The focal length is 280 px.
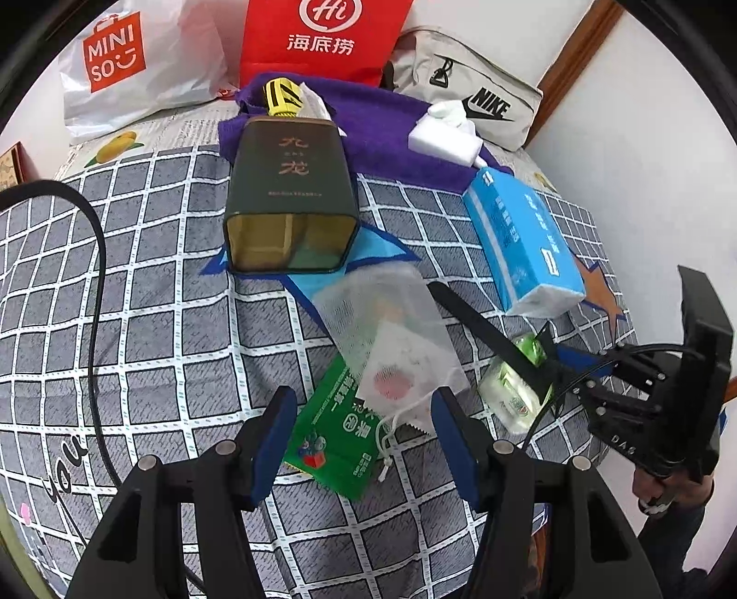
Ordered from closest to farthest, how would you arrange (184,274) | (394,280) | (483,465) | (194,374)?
(483,465)
(194,374)
(184,274)
(394,280)

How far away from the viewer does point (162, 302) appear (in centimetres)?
15.6

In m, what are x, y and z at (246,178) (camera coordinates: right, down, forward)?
(-0.069, -0.084, 0.142)

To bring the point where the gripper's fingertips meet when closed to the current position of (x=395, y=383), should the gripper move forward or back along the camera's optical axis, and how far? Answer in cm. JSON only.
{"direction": "forward", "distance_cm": 3.9}

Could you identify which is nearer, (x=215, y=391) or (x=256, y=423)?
(x=256, y=423)

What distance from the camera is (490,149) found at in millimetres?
427

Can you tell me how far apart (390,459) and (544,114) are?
35.11 inches

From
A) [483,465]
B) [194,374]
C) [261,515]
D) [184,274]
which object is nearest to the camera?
[483,465]

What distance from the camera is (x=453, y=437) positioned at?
8.7 cm

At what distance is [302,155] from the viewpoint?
6.38 inches

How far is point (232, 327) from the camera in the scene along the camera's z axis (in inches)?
6.18

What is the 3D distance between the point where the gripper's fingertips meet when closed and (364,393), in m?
0.031

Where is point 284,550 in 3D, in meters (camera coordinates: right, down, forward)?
(-0.046, 0.133, 0.118)

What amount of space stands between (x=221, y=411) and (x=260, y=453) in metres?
0.085

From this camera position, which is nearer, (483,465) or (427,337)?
(483,465)

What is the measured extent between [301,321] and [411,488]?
129 millimetres

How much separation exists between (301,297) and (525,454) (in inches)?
6.40

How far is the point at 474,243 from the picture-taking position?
27.4 cm

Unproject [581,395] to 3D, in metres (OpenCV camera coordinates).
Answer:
(0.157, 0.054, 0.155)

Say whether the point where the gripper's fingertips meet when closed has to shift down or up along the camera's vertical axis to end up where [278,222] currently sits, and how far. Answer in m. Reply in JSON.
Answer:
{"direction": "up", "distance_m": 0.089}

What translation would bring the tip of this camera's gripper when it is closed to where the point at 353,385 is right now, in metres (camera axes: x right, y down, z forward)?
(-0.006, 0.004, 0.032)

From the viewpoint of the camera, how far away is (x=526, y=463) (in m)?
0.063

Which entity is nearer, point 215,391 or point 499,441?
point 499,441

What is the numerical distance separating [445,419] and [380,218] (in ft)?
0.625

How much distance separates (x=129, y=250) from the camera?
0.158m

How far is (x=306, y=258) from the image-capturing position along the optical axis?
0.606ft

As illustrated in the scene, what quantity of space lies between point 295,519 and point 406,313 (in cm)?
15.4
